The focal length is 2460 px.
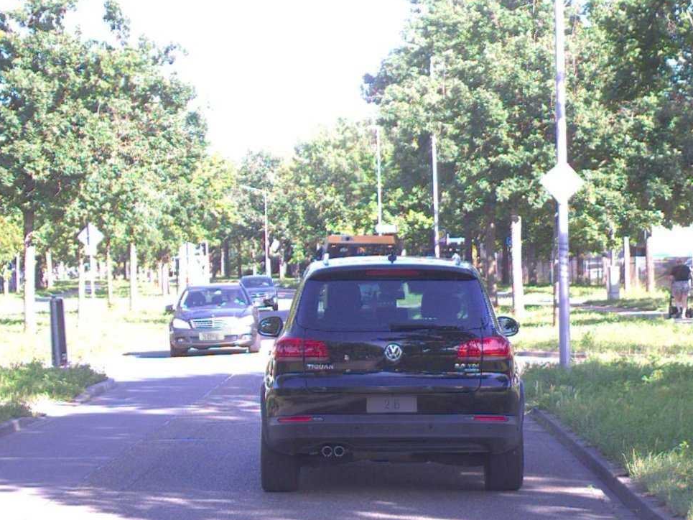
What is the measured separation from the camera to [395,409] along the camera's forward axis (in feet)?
53.1

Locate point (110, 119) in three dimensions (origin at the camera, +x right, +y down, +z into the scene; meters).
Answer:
(-5.69, -3.37, 59.96)

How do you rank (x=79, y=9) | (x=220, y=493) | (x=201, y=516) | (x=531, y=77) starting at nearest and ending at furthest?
1. (x=201, y=516)
2. (x=220, y=493)
3. (x=531, y=77)
4. (x=79, y=9)

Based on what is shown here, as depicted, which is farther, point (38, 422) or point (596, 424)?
point (38, 422)

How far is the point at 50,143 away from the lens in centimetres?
5949

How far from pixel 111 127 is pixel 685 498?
1803 inches

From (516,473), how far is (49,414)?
37.4ft

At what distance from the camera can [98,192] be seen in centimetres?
6295

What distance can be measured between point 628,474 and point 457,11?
48.7m

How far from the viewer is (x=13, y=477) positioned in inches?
765

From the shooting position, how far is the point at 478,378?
16.2m

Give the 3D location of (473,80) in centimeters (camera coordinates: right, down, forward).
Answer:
(339, -476, 6574)

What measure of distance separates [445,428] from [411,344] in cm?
59

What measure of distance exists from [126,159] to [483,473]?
4508 cm

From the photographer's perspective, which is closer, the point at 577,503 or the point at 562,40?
the point at 577,503

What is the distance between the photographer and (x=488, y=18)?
64.4 metres

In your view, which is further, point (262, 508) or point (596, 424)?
point (596, 424)

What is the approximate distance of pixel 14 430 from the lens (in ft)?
79.5

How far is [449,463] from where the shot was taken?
1670 centimetres

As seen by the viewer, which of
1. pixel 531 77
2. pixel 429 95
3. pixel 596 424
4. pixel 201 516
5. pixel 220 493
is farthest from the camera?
pixel 429 95

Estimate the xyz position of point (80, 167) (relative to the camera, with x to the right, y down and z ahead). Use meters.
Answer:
(-6.33, -2.18, 59.15)

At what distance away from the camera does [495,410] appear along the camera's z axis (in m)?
16.2

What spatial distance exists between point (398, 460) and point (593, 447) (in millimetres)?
5216
